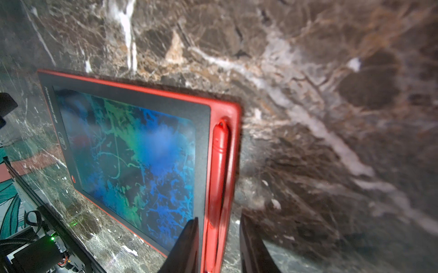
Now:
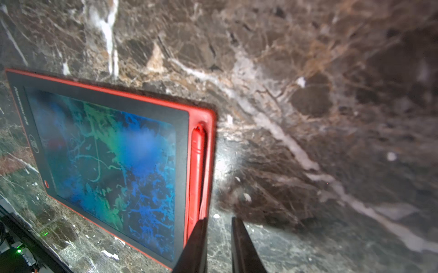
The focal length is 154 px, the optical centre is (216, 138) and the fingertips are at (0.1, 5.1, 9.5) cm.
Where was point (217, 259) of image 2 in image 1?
[238, 268]
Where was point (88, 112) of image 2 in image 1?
[108, 109]
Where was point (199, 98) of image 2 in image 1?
[223, 90]
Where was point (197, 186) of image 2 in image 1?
[218, 188]
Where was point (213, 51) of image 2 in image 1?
[240, 34]
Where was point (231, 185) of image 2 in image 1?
[256, 189]
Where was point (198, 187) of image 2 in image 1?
[219, 190]
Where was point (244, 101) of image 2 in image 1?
[276, 92]
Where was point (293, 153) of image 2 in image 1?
[338, 154]
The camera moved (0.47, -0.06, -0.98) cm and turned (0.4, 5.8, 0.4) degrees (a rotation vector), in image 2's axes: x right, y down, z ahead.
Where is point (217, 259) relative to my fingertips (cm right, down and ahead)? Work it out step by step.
Match in image 1: (238, 268)
Lens distortion: small
Without the rotation = (238, 268) rotated by (-0.4, -5.8, -0.4) degrees = (223, 268)
Disparity in y = 268 - 259 = 9 px, too small to triangulate
Depth by eye: about 11.9 cm
Right of the camera: about 0.1 cm
Down from the camera: about 8.7 cm
Offset = (right, down, depth) - fingertips = (0.1, 8.7, 11.9) - (0.1, 5.1, 9.5) = (0.0, 3.6, 2.4) cm
Between the fingers? no
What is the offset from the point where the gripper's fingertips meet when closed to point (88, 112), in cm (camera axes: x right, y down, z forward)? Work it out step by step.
Match in image 1: (108, 109)
Lens distortion: small
Without the rotation = (108, 109) rotated by (-0.4, -5.8, -0.4) degrees = (83, 109)
Disparity in x = 83 - 88 = -5 px, too small to triangulate
Depth by eye: about 12.1 cm
Right of the camera = (x - centre x) * depth / focal length = (88 - 216) * 12.1 / 154 = -10.1 cm
Down from the camera = (y - centre y) * depth / focal length = (112 - 138) * 12.1 / 154 = -2.0 cm
Offset = (right, down, depth) - fingertips = (-10.1, -2.0, 12.1) - (0.1, 5.1, 9.5) = (-10.2, -7.1, 2.6) cm
Between the fingers? no
